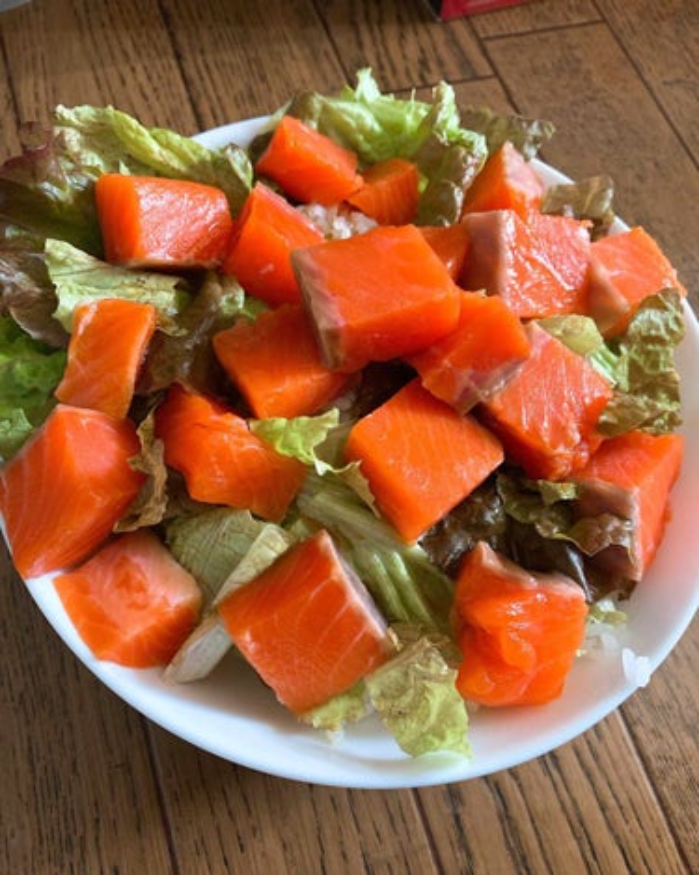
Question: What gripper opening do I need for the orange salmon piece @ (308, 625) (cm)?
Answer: Close to 3.6 centimeters.

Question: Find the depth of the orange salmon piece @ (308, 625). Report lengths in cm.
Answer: It's 41.7 centimeters away.

